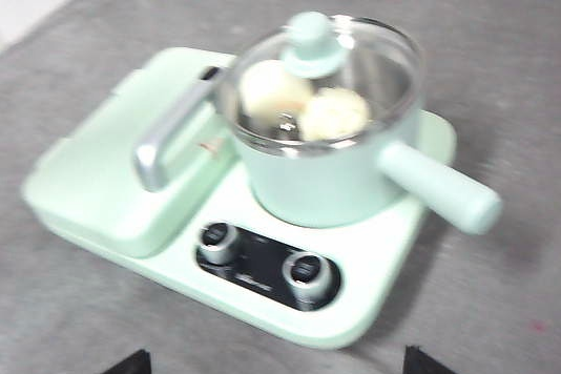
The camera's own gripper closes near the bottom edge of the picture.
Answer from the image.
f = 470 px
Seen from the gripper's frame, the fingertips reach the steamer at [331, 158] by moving four centimetres right, one centimetre up and twenty-two centimetres forward.
